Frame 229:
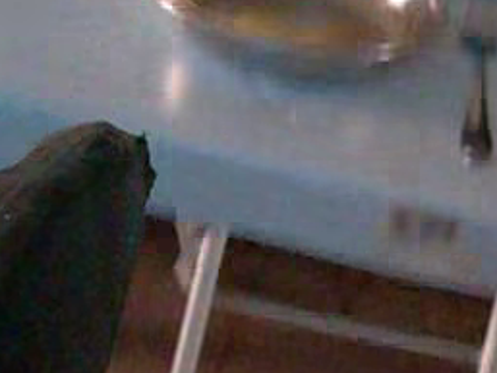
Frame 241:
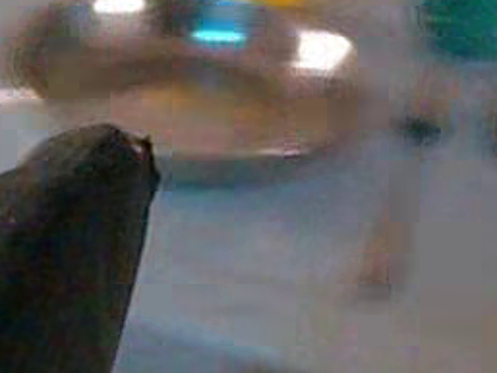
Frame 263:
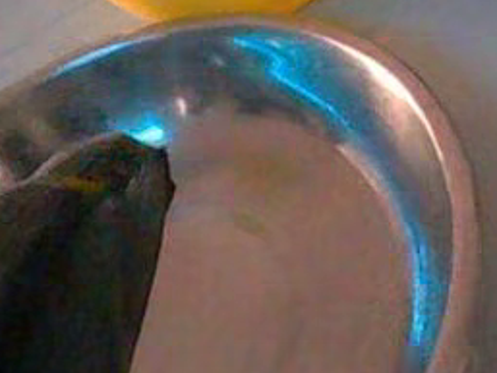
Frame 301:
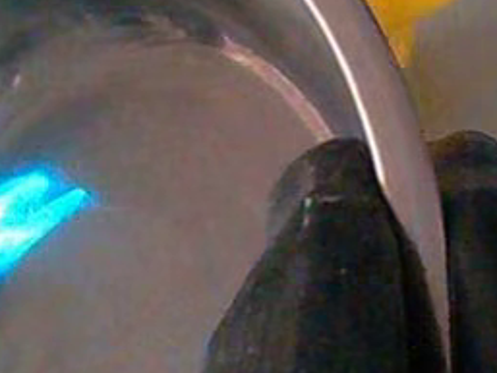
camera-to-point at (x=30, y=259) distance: 6.7 inches
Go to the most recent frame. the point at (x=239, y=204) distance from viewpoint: 5.3 inches
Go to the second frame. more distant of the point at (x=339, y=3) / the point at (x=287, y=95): the point at (x=339, y=3)
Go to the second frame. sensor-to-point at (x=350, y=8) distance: 18.5 inches
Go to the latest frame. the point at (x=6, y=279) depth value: 6.9 inches
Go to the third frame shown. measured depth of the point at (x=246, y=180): 8.0 inches
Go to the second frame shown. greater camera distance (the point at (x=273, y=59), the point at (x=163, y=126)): the point at (x=273, y=59)
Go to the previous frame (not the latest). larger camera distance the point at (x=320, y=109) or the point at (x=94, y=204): the point at (x=320, y=109)
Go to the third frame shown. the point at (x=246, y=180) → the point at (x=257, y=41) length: 1.4 inches
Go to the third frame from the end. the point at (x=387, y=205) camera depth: 11.9 inches
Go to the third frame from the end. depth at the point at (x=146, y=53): 15.0 inches
